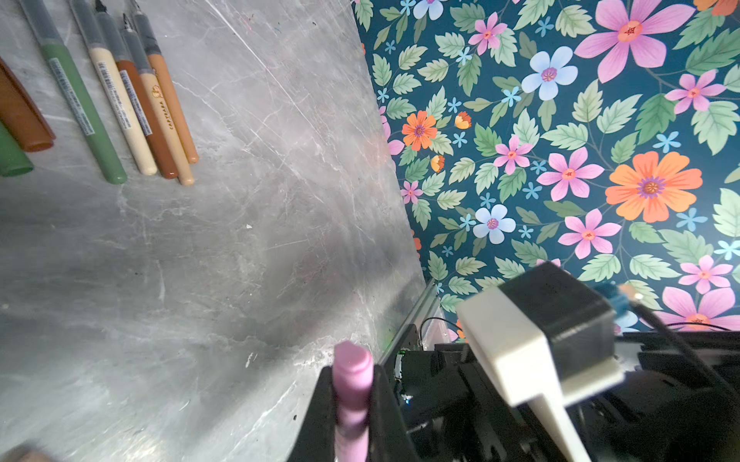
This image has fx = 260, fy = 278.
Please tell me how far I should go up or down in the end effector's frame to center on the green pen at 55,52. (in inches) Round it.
You'd move 4 inches up.
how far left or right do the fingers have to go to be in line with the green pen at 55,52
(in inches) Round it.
It comes to 7 inches to the left.
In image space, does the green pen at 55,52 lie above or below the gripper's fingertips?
The green pen at 55,52 appears above the gripper's fingertips in the photo.
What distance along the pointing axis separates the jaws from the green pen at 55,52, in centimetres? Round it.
Around 13 centimetres to go.
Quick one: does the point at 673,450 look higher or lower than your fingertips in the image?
In the image, the point at 673,450 appears lower than the fingertips.
